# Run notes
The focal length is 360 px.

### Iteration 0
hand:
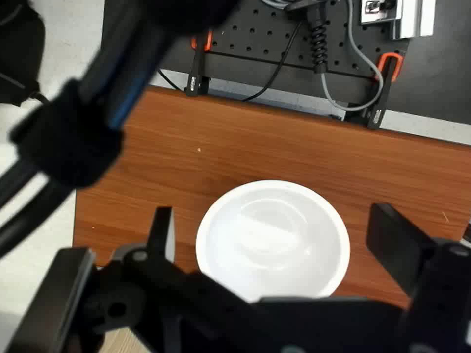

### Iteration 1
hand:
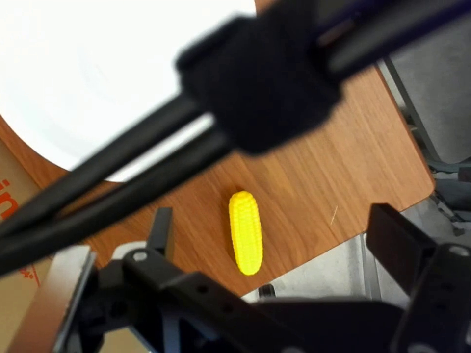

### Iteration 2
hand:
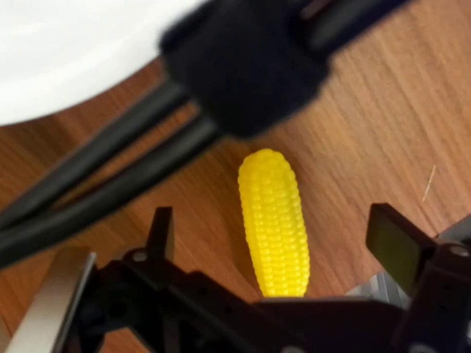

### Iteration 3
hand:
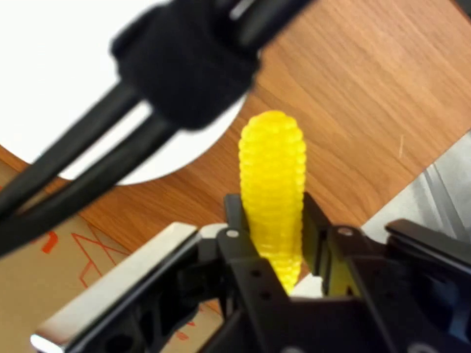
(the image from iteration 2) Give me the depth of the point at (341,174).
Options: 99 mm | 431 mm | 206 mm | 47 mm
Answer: 206 mm
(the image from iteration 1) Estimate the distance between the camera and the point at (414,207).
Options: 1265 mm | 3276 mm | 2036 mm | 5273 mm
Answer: 1265 mm
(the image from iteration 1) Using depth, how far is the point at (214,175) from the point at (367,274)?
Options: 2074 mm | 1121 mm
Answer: 1121 mm
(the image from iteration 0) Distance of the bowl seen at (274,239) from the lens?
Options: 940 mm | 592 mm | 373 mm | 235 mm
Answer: 592 mm
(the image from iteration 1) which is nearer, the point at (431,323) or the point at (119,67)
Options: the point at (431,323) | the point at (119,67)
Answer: the point at (431,323)
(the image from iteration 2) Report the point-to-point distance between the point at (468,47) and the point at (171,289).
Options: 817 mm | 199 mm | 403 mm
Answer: 199 mm
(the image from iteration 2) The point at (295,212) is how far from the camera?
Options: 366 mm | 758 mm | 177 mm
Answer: 177 mm
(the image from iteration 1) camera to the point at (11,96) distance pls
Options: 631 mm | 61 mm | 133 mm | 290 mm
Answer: 290 mm
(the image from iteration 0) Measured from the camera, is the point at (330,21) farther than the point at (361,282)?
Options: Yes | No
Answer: No
